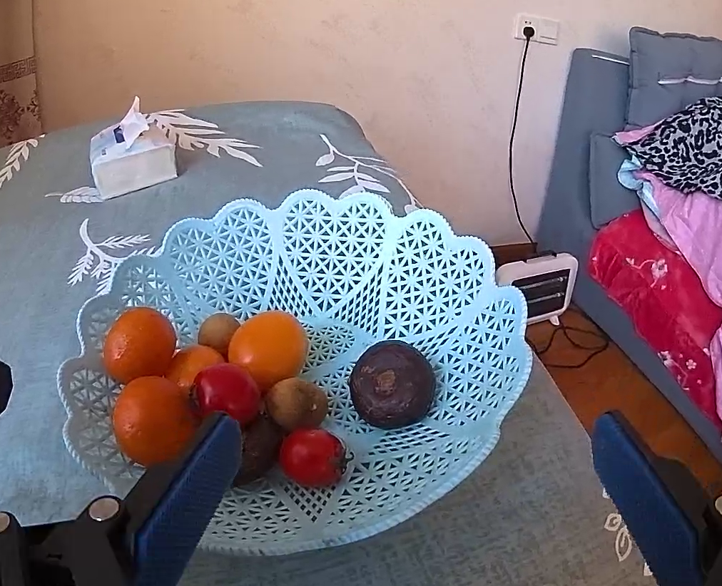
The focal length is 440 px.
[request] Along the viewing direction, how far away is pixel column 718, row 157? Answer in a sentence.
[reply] The camera is separated from pixel column 718, row 157 by 91.5 cm.
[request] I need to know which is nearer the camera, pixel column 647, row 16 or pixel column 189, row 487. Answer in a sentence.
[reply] Out of pixel column 647, row 16 and pixel column 189, row 487, closest to the camera is pixel column 189, row 487.
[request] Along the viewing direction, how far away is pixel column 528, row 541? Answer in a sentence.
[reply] Measured from the camera, pixel column 528, row 541 is 14.4 cm away.
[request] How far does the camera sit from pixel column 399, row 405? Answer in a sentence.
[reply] Pixel column 399, row 405 lies at roughly 18.6 cm from the camera.
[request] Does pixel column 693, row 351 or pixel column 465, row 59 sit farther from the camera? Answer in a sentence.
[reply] Seen from the camera, of pixel column 693, row 351 and pixel column 465, row 59 the further one is pixel column 465, row 59.
